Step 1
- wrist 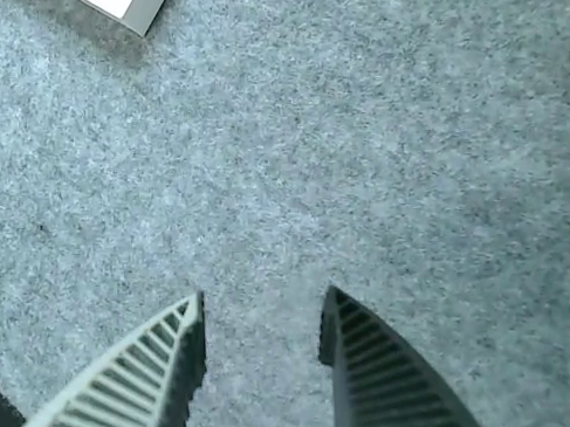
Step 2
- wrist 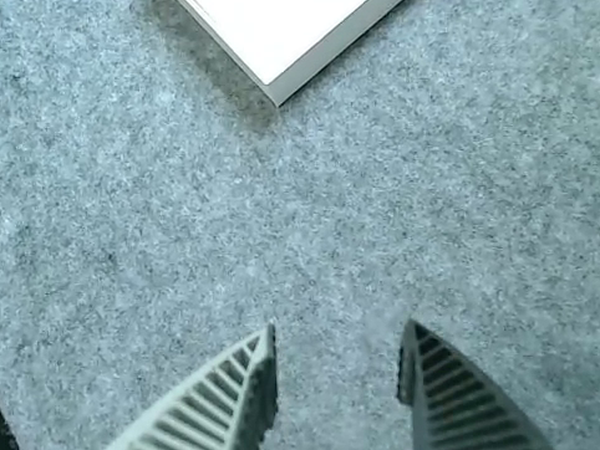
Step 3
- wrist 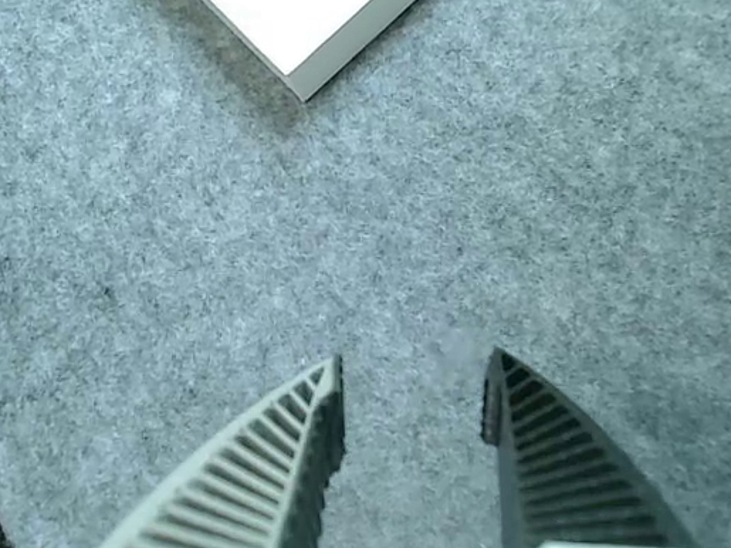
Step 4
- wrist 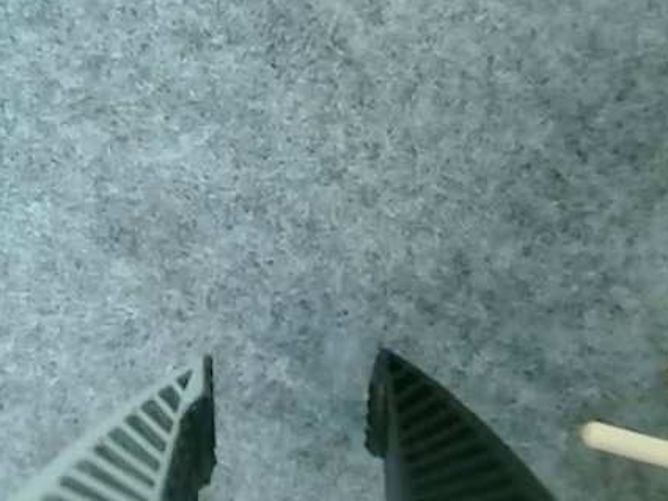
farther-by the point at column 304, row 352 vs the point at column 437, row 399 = 4.1 centimetres.
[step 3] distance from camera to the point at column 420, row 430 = 21.2 centimetres.
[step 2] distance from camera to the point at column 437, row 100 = 24.6 centimetres.
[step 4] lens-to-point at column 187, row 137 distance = 15.2 centimetres.
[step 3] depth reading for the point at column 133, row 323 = 24.0 centimetres.
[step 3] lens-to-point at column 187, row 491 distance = 9.5 centimetres.
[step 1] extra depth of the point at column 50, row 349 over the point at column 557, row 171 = 3.9 centimetres.
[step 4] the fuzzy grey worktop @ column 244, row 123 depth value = 15.3 centimetres.
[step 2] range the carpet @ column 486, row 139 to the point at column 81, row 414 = 20.9 centimetres.
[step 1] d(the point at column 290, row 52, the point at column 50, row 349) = 17.5 centimetres.
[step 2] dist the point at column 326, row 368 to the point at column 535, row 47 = 16.3 centimetres.
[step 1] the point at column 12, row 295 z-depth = 24.8 centimetres.
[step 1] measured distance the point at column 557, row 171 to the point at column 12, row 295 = 24.3 centimetres.
